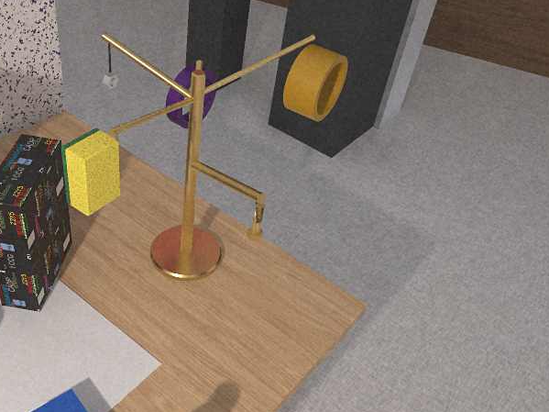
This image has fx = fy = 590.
Operator: Where along the depth axis is the sponge @ (91,171), counting from the camera? (in inches)
Robot: About 26.4 inches
Operator: Which is the more faraway one, the spot at pixel (425,254) or the spot at pixel (69,253)?
Robot: The spot at pixel (425,254)
Operator: Find the distance between the spot at pixel (308,55) and the camera. (in inches)
Robot: About 31.5 inches
Operator: Depth of the spot at pixel (45,261) from the viewer? (in inches)
Robot: About 33.6 inches
Operator: please estimate depth for the spot at pixel (302,76)
(in inches)
Robot: About 31.3 inches
Operator: Depth to the spot at pixel (58,393), please. (in inches)
Robot: About 30.4 inches
Operator: The spot at pixel (496,303): more than 40 inches from the lens or not?
Robot: Yes
Operator: Checking: how far is the spot at pixel (69,253) from the sponge @ (91,171)? (in inches)
Robot: About 13.4 inches
